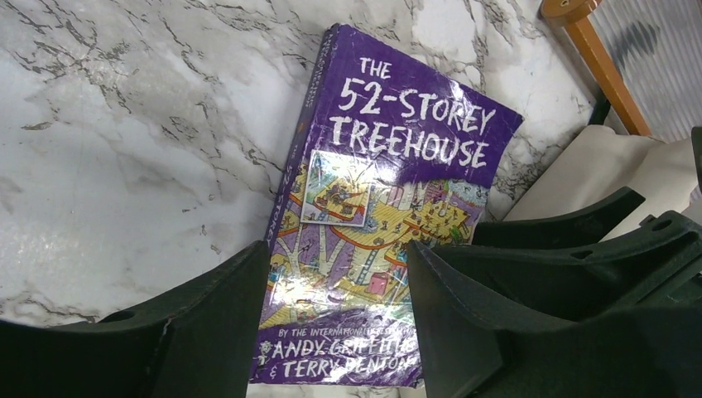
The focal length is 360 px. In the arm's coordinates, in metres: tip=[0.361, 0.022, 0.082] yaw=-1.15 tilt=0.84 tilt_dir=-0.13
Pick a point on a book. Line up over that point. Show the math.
Book: pixel (403, 136)
Going straight down, the gripper lands at: (295, 225)
Gap right in the image ≈ 0.065 m
Gap up in the image ≈ 0.045 m
Image right, in the arm's axes = (cos(yaw), sin(yaw)) = (cos(-1.15), sin(-1.15)) = (0.408, -0.913)
Image up, in the arm's axes = (-sin(yaw), cos(yaw)) = (0.913, 0.408)
Move = gap right × image right + gap up × image up = 0.065 × (0.408, -0.913) + 0.045 × (0.913, 0.408) = (0.068, -0.041) m
New position = tip + move = (0.361, 0.022) + (0.068, -0.041) = (0.429, -0.019) m
Length of the move = √(0.068² + (-0.041)²) = 0.079 m
Already lined up (within 0.02 m)? 0.079 ≥ 0.02, so no
